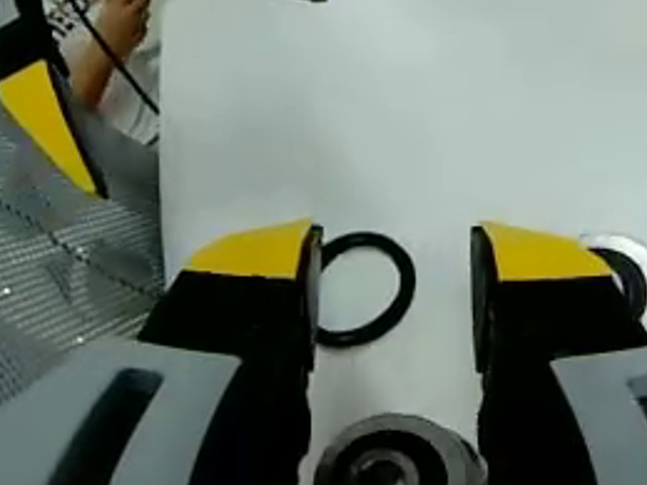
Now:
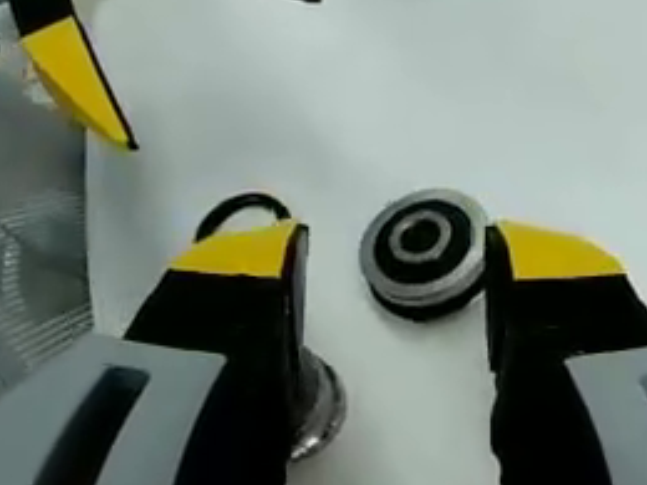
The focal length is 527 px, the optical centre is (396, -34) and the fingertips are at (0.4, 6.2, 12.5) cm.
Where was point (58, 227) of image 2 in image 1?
[123, 241]
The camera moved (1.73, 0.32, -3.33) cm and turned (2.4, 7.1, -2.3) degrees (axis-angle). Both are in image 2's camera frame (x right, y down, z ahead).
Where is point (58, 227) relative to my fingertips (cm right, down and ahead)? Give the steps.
Match in image 1: (123, 241)
Lens distortion: too large to triangulate
Estimated depth ≈ 22.6 cm
Right of the camera ≈ -19.1 cm
Down from the camera ≈ 14.8 cm
Offset = (right, down, depth) - fingertips = (-19.1, 14.8, 22.6) - (0.4, 6.2, 12.5) = (-19.5, 8.6, 10.1) cm
Is that point where the fingertips would close? no
